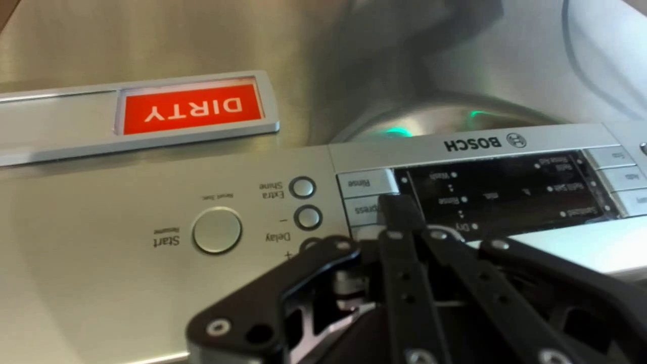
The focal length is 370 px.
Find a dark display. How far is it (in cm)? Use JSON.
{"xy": [510, 189], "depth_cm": 19.5}
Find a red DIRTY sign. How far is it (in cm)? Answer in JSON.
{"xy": [192, 107], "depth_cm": 21.0}
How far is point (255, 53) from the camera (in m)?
0.262
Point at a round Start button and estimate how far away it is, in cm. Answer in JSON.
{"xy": [217, 231], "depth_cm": 16.2}
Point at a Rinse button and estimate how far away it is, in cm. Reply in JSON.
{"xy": [368, 183], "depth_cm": 18.4}
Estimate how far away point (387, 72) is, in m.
0.268
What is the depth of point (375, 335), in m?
0.085
